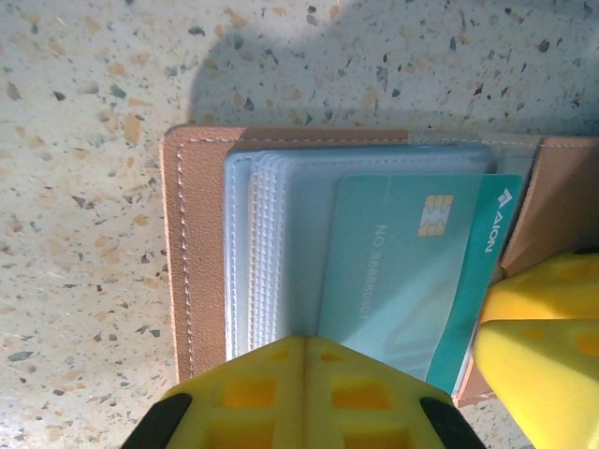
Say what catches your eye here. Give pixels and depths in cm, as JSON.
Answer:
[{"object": "speckled table", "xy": [84, 94], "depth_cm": 6.8}]

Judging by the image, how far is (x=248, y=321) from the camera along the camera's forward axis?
9.7 centimetres

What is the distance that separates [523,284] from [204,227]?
0.328 feet

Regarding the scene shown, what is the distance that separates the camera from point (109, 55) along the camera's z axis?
0.221ft

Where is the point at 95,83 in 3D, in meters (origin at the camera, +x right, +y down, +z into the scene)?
(-0.039, -0.027, 0.068)

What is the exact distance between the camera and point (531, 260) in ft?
0.398

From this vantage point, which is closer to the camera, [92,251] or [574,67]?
[92,251]

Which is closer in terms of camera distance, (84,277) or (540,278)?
(84,277)

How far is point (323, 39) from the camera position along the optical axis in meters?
0.079

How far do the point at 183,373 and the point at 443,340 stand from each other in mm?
77

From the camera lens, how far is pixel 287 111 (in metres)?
0.083

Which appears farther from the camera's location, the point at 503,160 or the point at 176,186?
the point at 503,160

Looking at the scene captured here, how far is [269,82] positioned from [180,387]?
64mm

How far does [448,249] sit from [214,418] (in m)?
0.070

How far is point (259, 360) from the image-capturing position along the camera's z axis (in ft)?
0.252

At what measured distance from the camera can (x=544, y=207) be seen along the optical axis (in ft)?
0.374

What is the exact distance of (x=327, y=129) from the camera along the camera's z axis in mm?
86

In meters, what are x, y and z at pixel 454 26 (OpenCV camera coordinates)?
(0.038, -0.048, 0.088)
